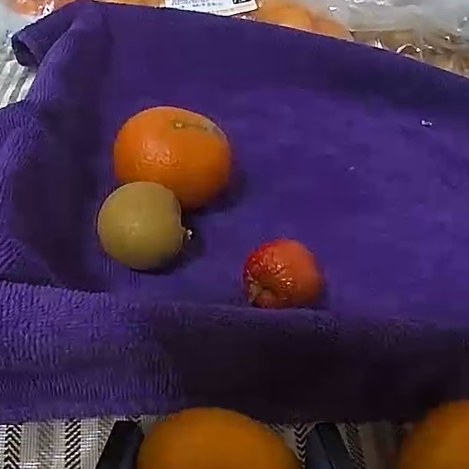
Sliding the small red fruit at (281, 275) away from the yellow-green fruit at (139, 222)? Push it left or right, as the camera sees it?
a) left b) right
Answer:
b) right
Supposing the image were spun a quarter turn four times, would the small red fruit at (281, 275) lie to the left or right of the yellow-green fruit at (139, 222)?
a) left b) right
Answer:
b) right
